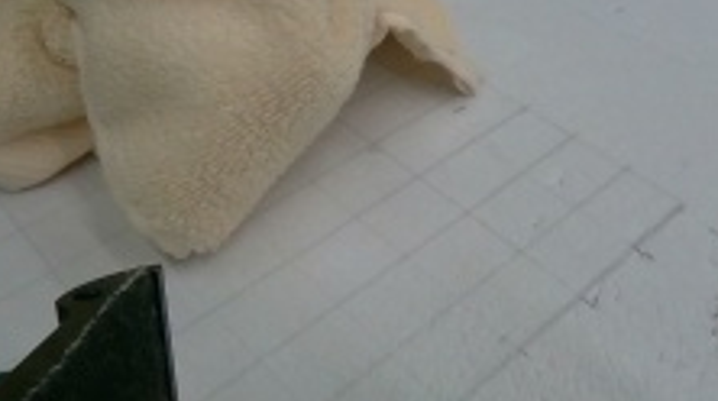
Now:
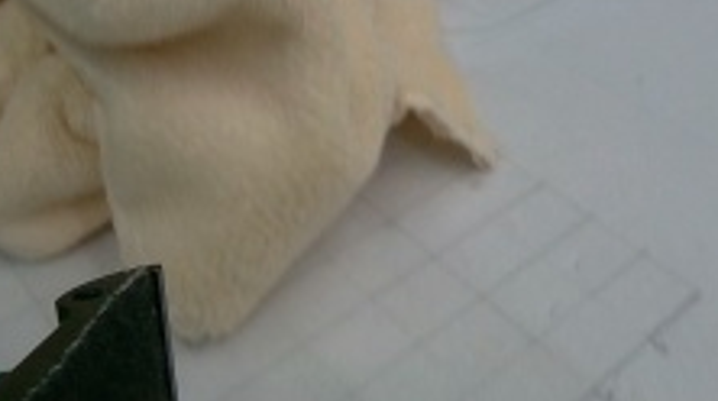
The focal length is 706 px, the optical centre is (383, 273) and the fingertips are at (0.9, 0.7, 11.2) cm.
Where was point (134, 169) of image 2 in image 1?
[113, 80]
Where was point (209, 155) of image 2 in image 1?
[188, 61]
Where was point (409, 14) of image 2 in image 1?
out of view
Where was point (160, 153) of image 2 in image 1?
[139, 61]
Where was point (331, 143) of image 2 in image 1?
[311, 47]
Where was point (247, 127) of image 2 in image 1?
[226, 33]
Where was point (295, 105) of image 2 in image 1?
[274, 8]
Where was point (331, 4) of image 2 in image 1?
out of view
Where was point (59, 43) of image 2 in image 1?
out of view
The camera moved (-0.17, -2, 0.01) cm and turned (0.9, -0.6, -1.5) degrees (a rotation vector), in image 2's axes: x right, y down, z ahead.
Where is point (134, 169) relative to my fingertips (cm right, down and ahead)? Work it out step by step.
In image 1: (113, 80)
Lens distortion: small
Without the rotation = (113, 80) rotated by (-0.9, 0.6, 1.5) degrees = (128, 86)
Parallax in y = 86 - 169 = -83 px
Pixels from centre = 86 - 273 = -187 px
Depth = (focal length · move down - pixels from centre · move ahead) / parallax = (706 · (-2) - (-187) · 0.01) / (-83) = (-1412 - (-1.87)) / (-83) = -1410.13 / (-83) = 17.0 cm
Right of the camera = (x - centre x) · depth / focal length = (134 - 383) · 17.0 / 706 = -6.0 cm
Down from the camera = (y - centre y) · depth / focal length = (169 - 273) · 17.0 / 706 = -2.5 cm
Offset = (right, down, depth) - fingertips = (-6.0, -2.5, 17.0) - (0.9, 0.7, 11.2) = (-6.9, -3.2, 5.8) cm
Would closing now pinch that exact spot? no
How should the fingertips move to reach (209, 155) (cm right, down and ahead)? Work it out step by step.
In image 1: (188, 61)
Lens distortion: small
Without the rotation = (188, 61) rotated by (-0.9, 0.6, 1.5) degrees = (202, 69)
Parallax in y = 69 - 155 = -86 px
Pixels from centre = 69 - 273 = -204 px
Depth = (focal length · move down - pixels from centre · move ahead) / parallax = (706 · (-2) - (-204) · 0.01) / (-86) = (-1412 - (-2.04)) / (-86) = -1409.96 / (-86) = 16.4 cm
Right of the camera = (x - centre x) · depth / focal length = (209 - 383) · 16.4 / 706 = -4.0 cm
Down from the camera = (y - centre y) · depth / focal length = (155 - 273) · 16.4 / 706 = -2.7 cm
Offset = (right, down, depth) - fingertips = (-4.0, -2.7, 16.4) - (0.9, 0.7, 11.2) = (-4.9, -3.4, 5.2) cm
Would closing now pinch that exact spot? no
